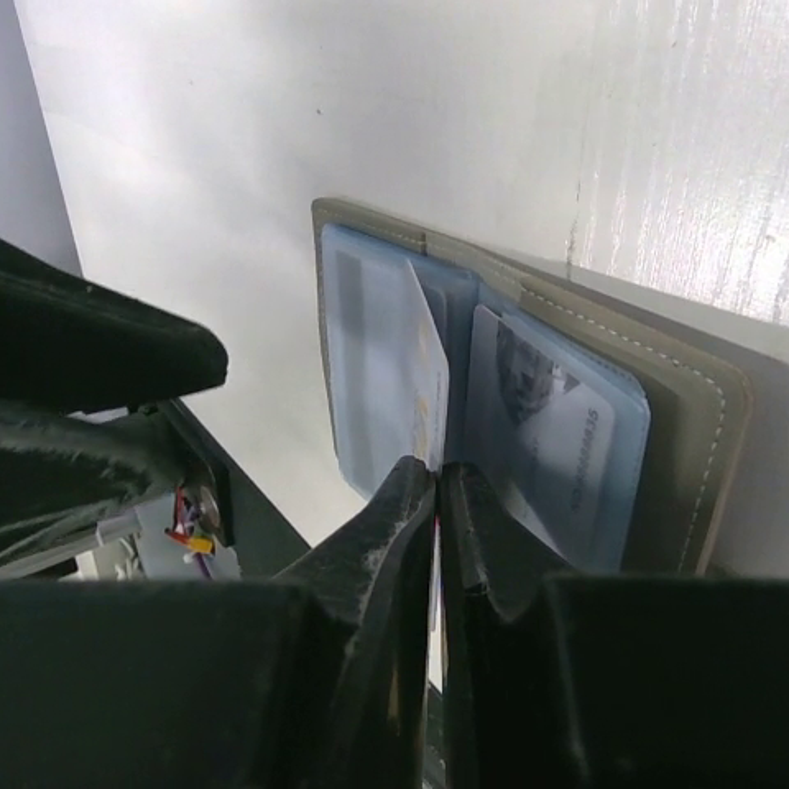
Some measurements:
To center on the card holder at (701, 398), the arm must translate right.
